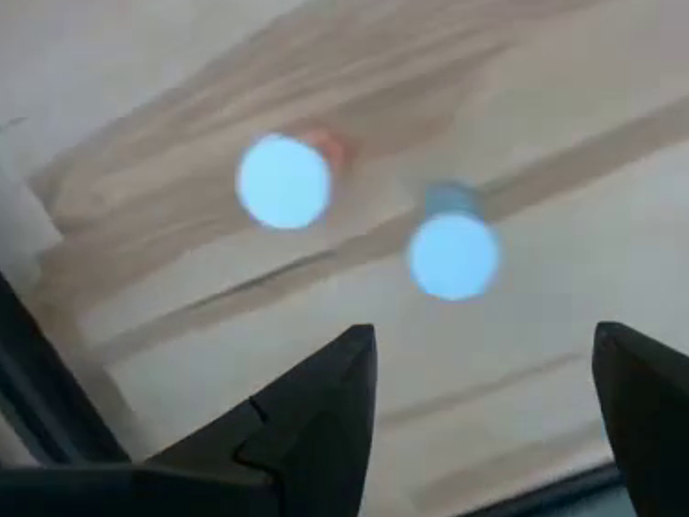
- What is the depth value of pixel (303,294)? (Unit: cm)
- 24.9 centimetres
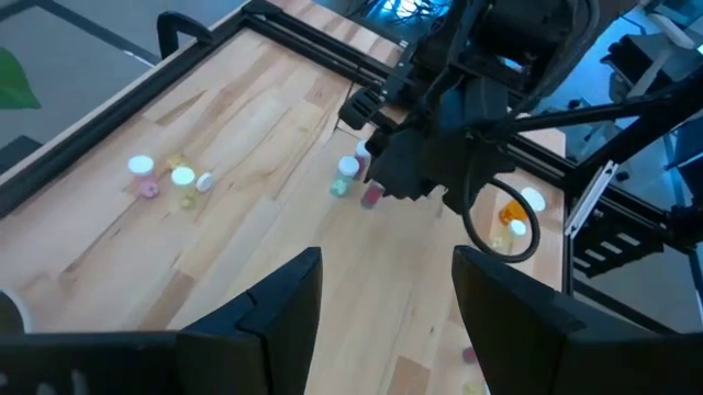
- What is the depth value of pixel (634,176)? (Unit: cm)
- 233.9 centimetres
